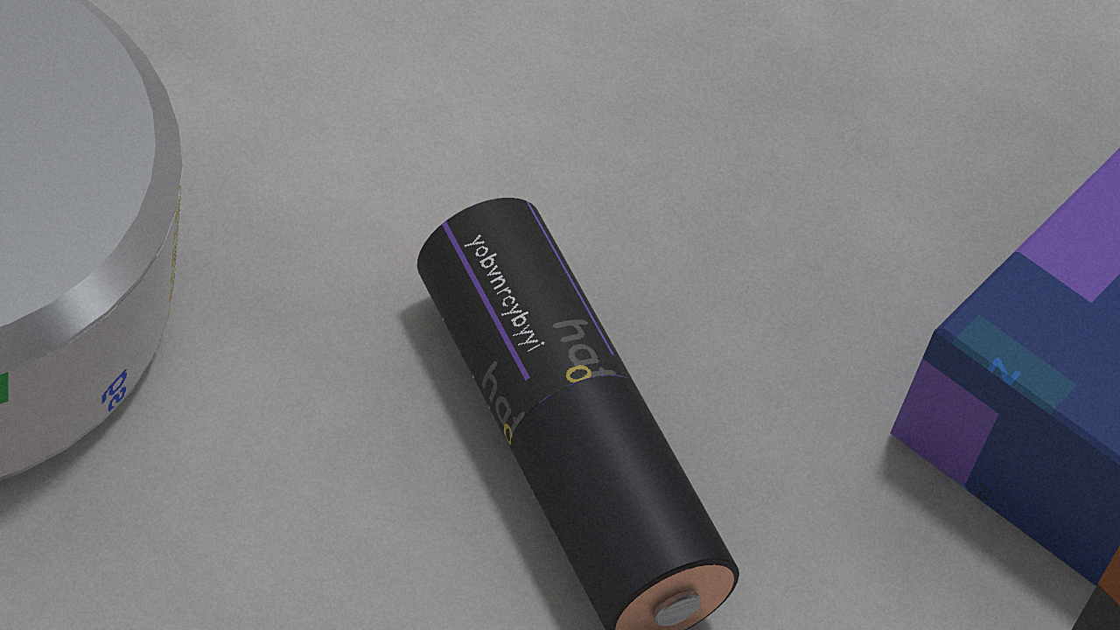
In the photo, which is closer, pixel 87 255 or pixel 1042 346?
pixel 87 255

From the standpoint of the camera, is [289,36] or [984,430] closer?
[984,430]

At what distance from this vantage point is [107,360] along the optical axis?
0.399m

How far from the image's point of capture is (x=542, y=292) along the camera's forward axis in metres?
0.416

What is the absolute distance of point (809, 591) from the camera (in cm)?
41.6

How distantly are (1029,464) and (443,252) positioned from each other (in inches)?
3.70

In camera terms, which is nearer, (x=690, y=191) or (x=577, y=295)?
(x=577, y=295)

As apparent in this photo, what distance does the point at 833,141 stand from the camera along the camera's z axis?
1.552 feet

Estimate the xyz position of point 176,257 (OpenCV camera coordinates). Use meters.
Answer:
(-0.060, -0.009, 0.436)

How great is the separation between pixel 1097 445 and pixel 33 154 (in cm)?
16.0

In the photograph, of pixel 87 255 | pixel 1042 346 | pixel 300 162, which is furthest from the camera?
pixel 300 162

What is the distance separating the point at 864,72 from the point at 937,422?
82 mm

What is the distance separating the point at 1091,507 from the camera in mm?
414

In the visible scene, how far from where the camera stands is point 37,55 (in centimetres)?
41.1

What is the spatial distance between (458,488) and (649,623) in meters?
0.038

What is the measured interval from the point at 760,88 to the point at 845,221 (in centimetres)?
3.1

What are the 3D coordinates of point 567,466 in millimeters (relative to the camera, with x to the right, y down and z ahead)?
(1, 22, 402)

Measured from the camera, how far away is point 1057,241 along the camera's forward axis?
16.87 inches

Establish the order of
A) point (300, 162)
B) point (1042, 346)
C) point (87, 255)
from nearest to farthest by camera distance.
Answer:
1. point (87, 255)
2. point (1042, 346)
3. point (300, 162)

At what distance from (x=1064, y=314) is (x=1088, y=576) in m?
0.040

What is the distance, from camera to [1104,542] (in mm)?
417

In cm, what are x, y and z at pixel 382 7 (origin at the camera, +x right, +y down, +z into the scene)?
(-3.0, -5.3, 47.6)

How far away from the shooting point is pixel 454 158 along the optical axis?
45.7 centimetres
